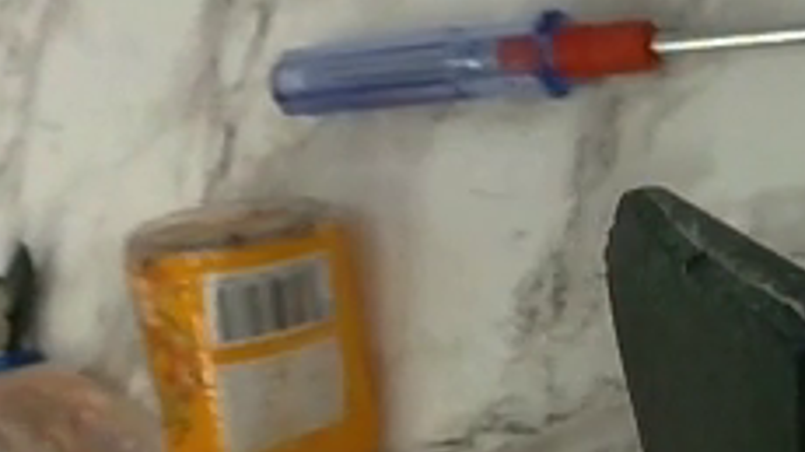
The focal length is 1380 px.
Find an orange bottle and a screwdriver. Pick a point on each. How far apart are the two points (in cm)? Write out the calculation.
Orange bottle: pixel (250, 289), depth ≈ 36.9 cm
Screwdriver: pixel (474, 61), depth ≈ 36.8 cm
Gap across the image ≈ 8.6 cm
Depth gap = 36.9 - 36.8 = 0.1 cm
Total distance = √(gap across the image² + depth gap²) = √(8.6² + 0.1²) = 8.6 cm
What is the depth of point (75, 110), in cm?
49.6
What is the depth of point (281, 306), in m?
0.373
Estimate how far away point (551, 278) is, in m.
0.373
